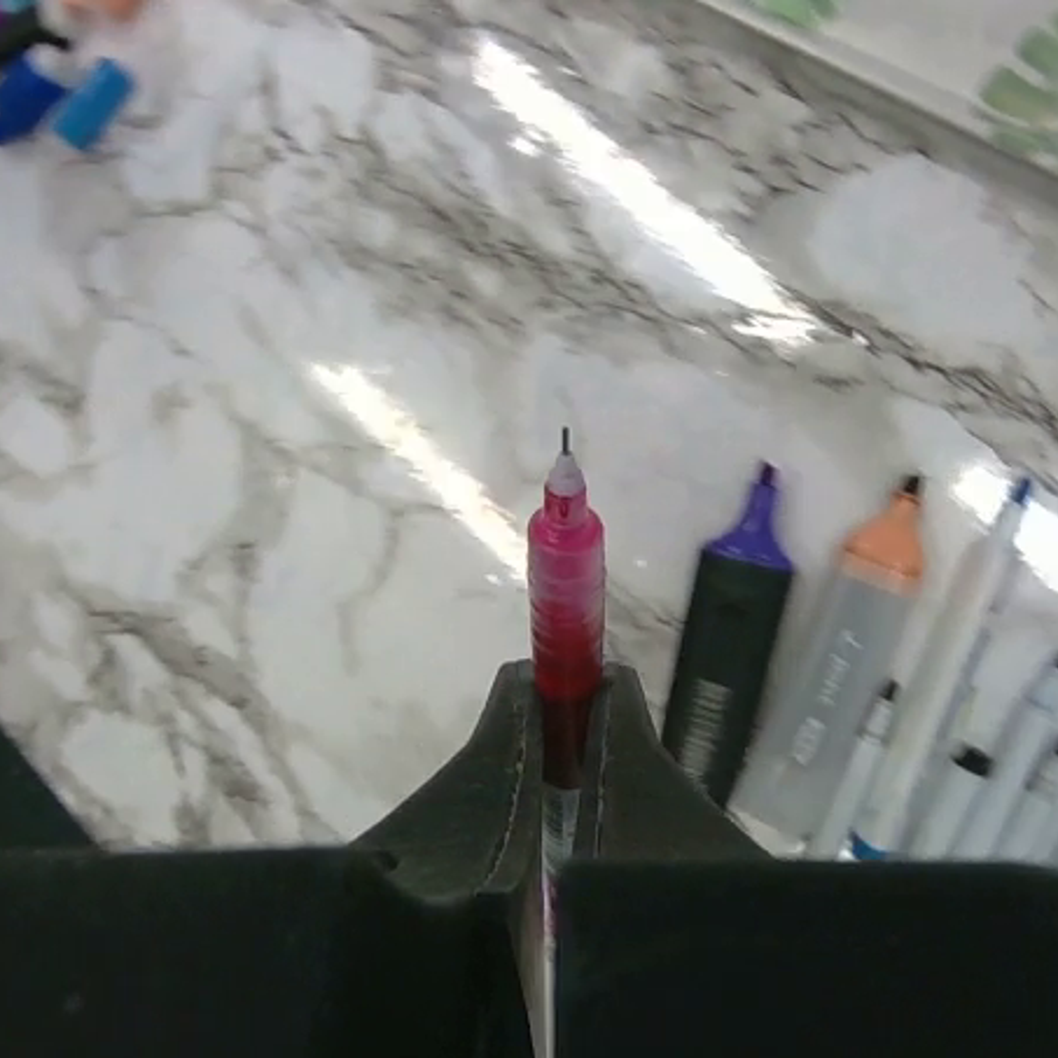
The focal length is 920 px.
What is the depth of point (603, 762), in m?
0.100
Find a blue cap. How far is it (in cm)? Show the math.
Pixel: (92, 106)
Edge pixels: (68, 141), (120, 66)
Span in the image = √((120 − 68)² + (141 − 66)²) = 91 px
Real span ≈ 3.1 cm
Depth = focal length × real span ÷ span in the image = 920 × 3.1 ÷ 91 = 31.3 cm
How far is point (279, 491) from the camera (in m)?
0.302
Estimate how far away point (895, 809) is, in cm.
24.6
